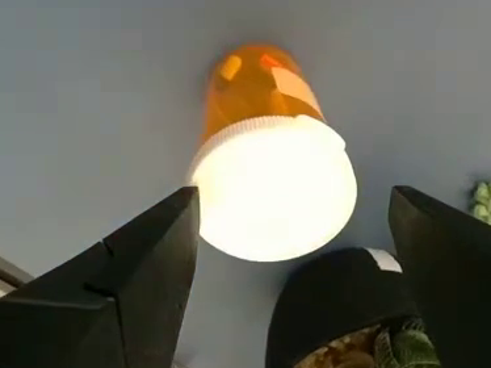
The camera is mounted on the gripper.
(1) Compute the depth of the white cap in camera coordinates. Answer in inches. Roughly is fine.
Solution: Estimated at 4 in.
